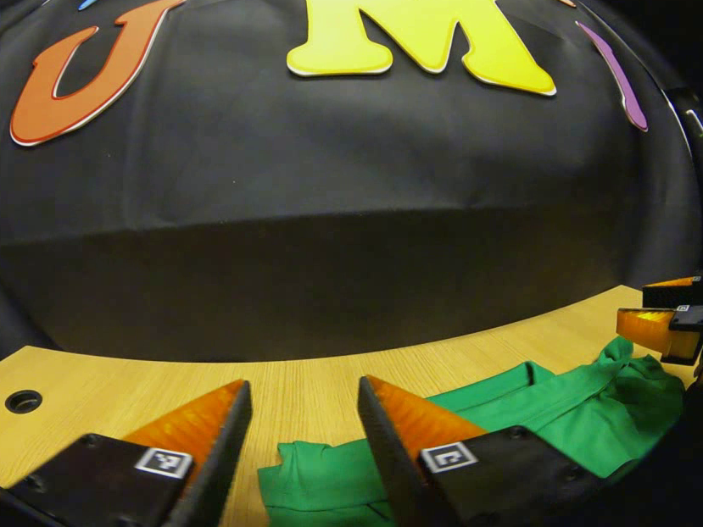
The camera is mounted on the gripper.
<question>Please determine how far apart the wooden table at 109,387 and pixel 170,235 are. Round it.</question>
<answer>Close to 19 centimetres.</answer>
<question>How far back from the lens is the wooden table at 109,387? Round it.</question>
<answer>Roughly 16 centimetres.</answer>
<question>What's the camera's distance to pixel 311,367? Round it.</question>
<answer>About 25 centimetres.</answer>
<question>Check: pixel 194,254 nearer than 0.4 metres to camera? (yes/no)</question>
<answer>yes</answer>
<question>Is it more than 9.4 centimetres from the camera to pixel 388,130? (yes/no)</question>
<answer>yes</answer>
